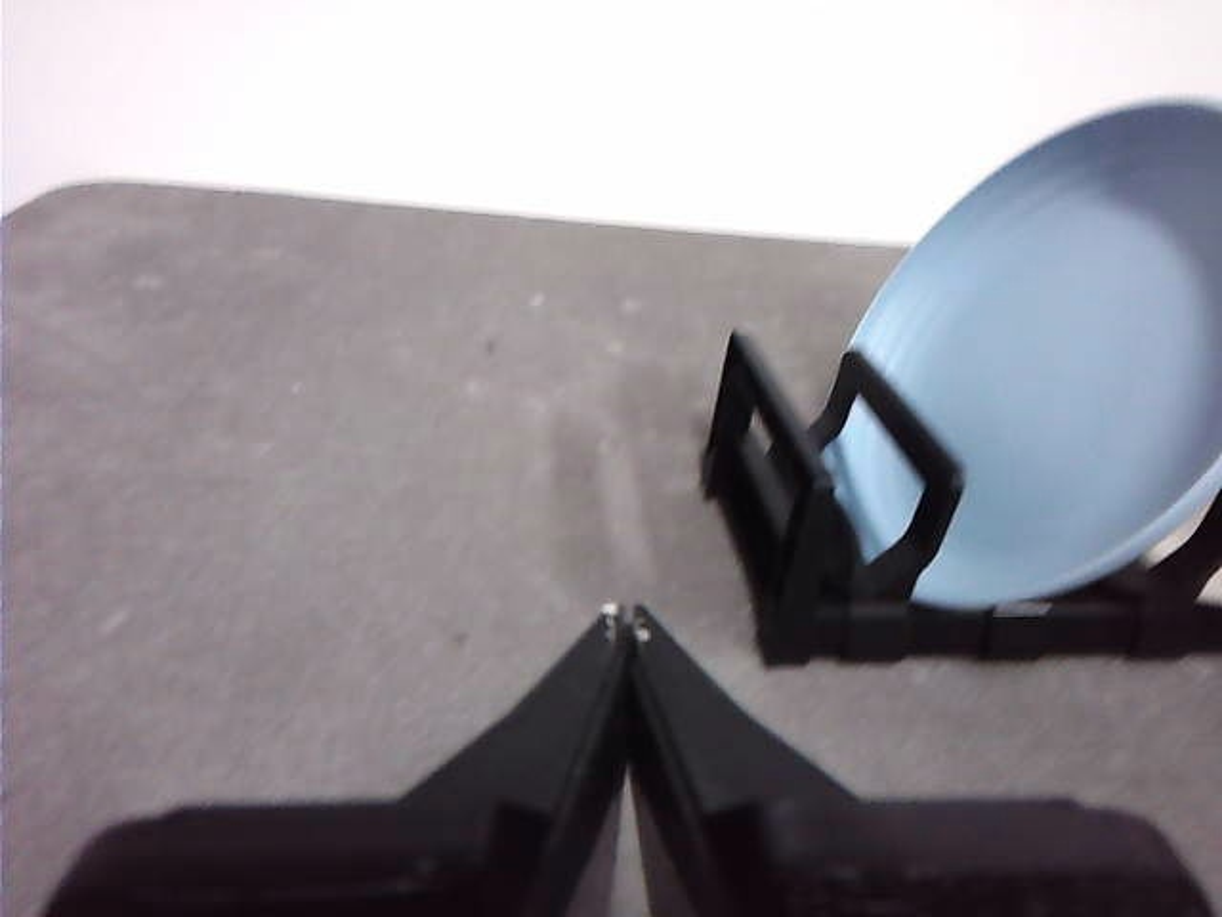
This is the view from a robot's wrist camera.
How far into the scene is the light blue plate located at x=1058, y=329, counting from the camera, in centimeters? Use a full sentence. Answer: From the viewpoint of this photo, the light blue plate located at x=1058, y=329 is 34.4 cm away.
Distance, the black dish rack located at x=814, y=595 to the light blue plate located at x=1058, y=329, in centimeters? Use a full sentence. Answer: Measured point to point, the black dish rack located at x=814, y=595 and the light blue plate located at x=1058, y=329 are 15.0 cm apart.
